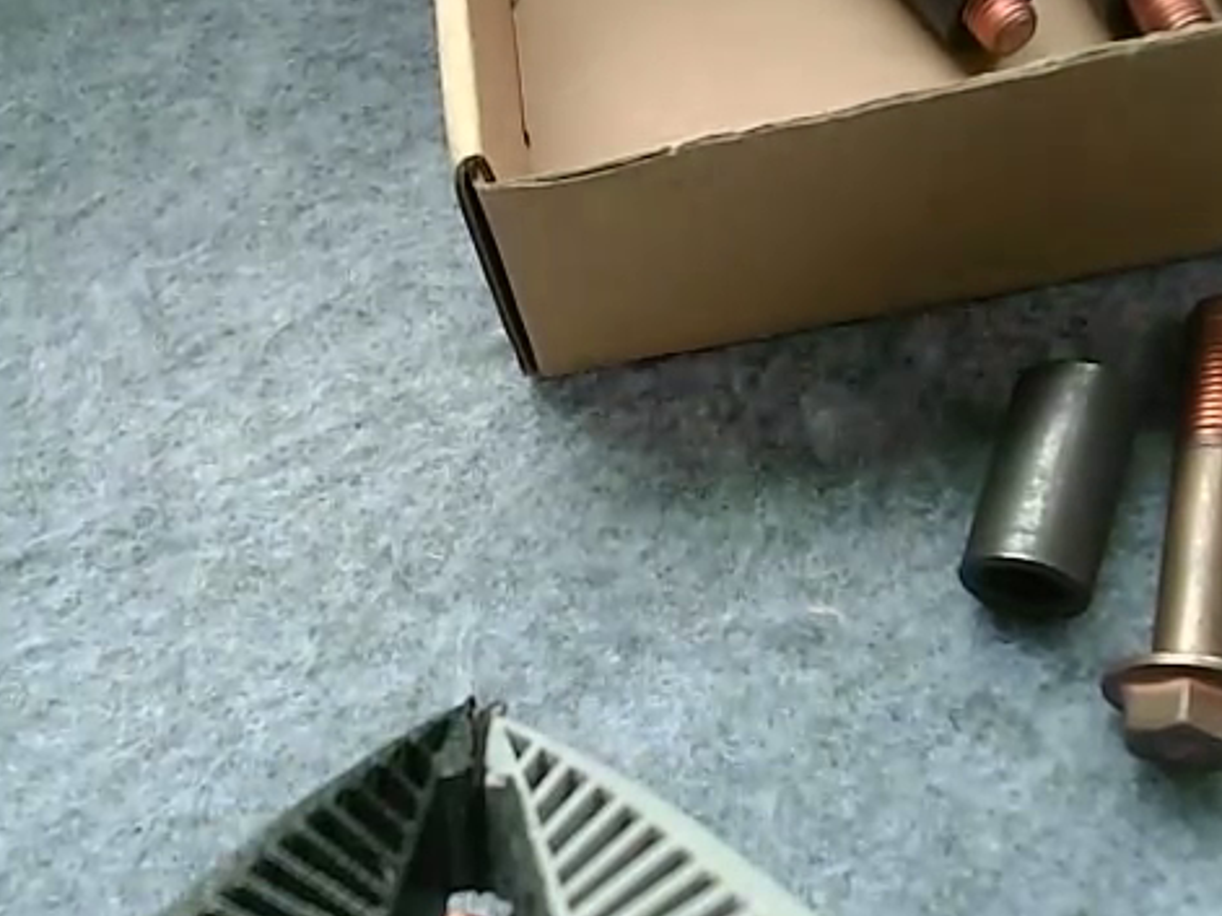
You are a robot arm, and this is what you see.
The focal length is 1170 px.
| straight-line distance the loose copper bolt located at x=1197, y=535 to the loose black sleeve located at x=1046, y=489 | 2.2 cm |
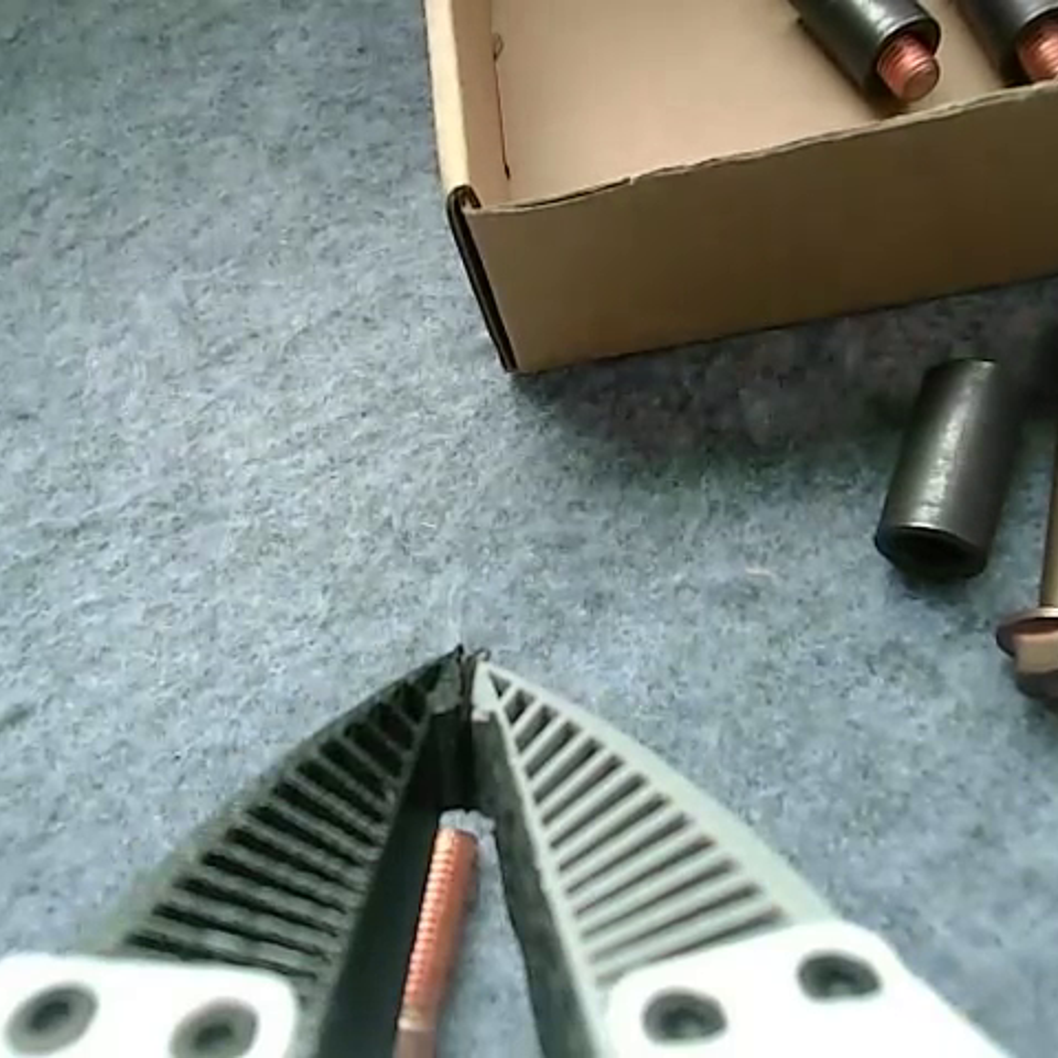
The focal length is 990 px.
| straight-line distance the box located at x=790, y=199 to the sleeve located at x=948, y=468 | 5.1 cm |
